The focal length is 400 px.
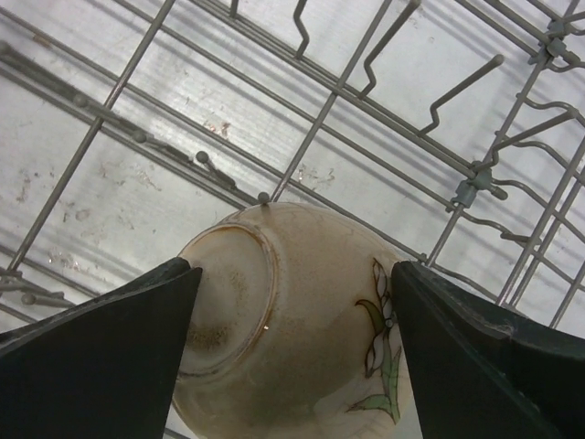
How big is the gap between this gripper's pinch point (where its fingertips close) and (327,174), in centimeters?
14.2

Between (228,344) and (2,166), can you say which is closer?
(228,344)

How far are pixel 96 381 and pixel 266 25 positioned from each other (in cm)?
25.1

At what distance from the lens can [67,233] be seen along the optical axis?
0.863 feet

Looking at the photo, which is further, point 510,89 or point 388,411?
point 510,89

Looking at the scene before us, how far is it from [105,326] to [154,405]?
0.130 ft

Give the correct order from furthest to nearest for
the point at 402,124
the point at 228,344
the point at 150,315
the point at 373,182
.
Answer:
1. the point at 373,182
2. the point at 402,124
3. the point at 228,344
4. the point at 150,315

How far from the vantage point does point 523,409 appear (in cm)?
6.5

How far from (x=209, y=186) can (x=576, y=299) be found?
300mm

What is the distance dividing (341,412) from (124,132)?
220 mm

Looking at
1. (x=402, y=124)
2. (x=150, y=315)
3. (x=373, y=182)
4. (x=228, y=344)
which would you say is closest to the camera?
(x=150, y=315)

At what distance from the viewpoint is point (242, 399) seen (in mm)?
126

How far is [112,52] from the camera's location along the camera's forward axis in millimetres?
258

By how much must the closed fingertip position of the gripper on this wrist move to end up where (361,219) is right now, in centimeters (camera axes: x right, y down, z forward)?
(5.0, -1.8, 13.6)

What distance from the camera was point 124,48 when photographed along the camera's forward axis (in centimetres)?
25.8

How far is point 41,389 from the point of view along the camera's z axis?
0.062m

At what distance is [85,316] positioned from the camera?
86mm

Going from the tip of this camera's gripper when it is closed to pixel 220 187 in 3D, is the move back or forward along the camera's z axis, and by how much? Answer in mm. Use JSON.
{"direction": "forward", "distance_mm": 123}

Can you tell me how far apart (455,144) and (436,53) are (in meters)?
0.067

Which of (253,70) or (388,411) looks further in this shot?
(253,70)

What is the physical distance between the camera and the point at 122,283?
270 mm

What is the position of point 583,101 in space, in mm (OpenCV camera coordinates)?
(220, -89, 292)

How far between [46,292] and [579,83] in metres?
0.406

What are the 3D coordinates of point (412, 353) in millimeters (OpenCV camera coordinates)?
(38, 43, 126)

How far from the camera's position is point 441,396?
10.2cm

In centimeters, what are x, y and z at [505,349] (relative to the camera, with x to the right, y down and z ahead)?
(3.8, 2.3, 7.0)

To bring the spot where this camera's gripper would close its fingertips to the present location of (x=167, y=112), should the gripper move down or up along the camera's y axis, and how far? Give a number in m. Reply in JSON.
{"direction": "up", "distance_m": 0.089}
